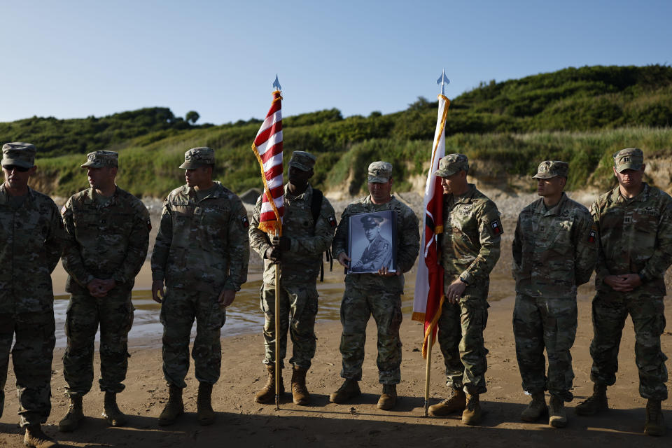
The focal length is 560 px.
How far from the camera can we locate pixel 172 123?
6156cm

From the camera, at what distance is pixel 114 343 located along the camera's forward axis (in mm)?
5297

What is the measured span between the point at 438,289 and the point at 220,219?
7.54 feet

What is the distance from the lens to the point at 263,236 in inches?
241

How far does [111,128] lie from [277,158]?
57.9 meters

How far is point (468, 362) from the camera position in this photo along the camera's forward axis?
17.6 ft

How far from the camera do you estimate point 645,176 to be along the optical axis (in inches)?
745

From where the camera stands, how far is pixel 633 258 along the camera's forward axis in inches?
205

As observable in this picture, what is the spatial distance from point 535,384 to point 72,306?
4.45 meters

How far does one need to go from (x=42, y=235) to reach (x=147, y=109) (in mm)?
65206

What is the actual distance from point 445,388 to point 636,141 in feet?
59.6

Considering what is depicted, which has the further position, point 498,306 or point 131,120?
point 131,120

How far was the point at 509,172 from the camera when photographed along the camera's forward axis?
22.2 m

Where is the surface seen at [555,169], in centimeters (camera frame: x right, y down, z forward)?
(204, -51, 519)

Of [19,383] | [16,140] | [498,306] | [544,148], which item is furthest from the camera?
[16,140]

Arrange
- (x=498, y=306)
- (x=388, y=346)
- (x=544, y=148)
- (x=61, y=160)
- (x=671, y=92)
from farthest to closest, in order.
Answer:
1. (x=61, y=160)
2. (x=671, y=92)
3. (x=544, y=148)
4. (x=498, y=306)
5. (x=388, y=346)

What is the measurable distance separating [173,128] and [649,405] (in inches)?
2177

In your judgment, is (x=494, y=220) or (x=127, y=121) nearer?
(x=494, y=220)

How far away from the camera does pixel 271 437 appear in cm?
504

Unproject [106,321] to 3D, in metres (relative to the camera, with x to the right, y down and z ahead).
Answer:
(-2.17, 0.93, 5.28)

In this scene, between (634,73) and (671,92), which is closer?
(671,92)

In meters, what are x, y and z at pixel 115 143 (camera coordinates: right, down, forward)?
(-20.18, -7.35, 51.06)

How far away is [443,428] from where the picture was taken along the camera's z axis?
5.22 m
